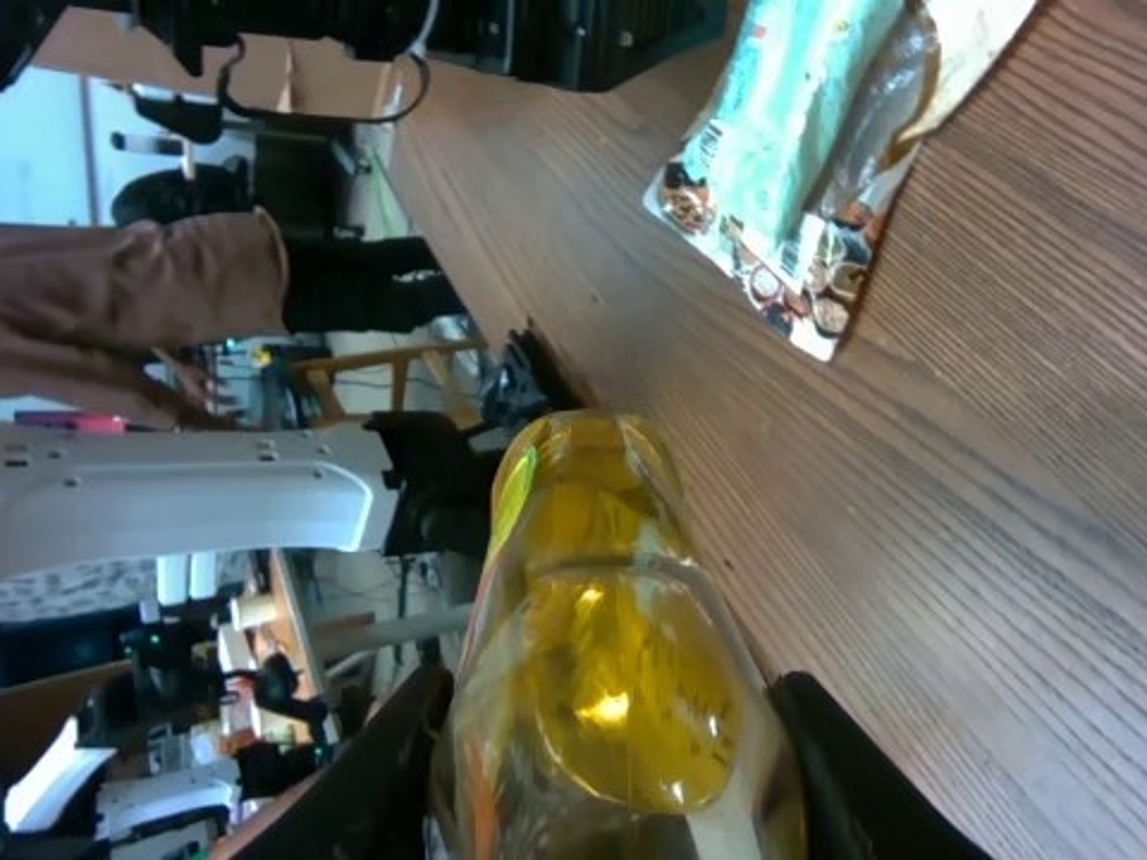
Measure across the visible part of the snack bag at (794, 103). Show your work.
True size: about 9.2 cm
Endpoints: (729, 66), (907, 169)
Size in pixels = sqrt((907 - 729)^2 + (169 - 66)^2) = 206 px
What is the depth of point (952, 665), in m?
0.341
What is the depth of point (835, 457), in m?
0.390
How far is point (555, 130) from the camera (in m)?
0.601
